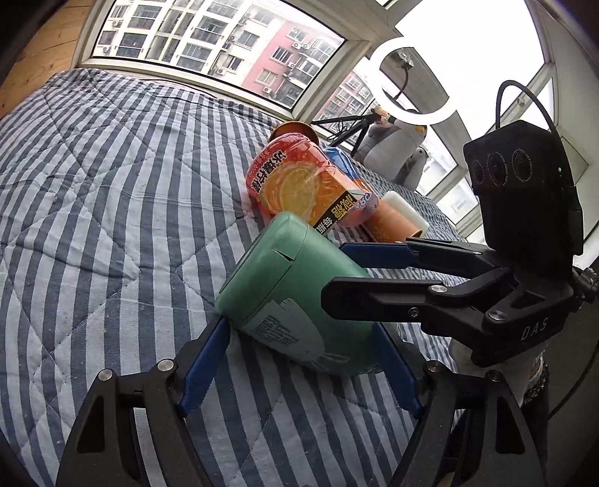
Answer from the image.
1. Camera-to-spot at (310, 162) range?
7.6 inches
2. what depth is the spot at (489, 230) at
5.0 inches
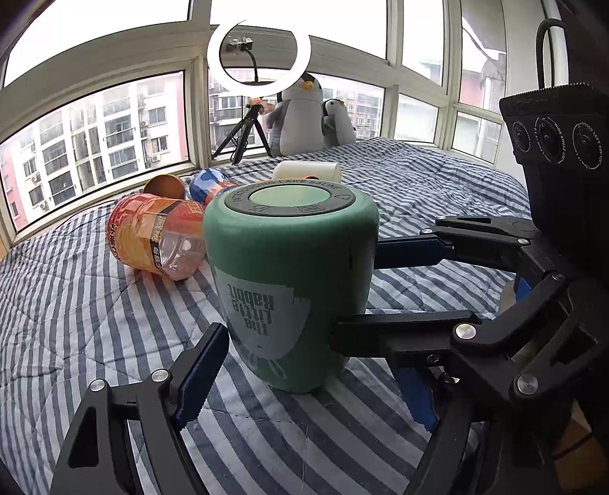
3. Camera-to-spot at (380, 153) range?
28.4 inches
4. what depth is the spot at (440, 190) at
19.9 inches
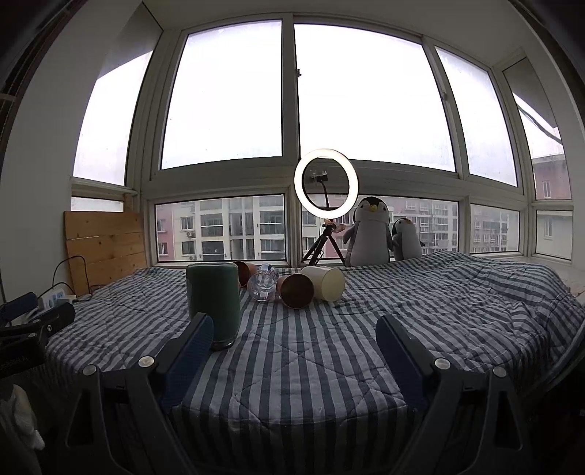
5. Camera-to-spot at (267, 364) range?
10.2 inches
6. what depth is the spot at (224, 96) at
33.0 inches
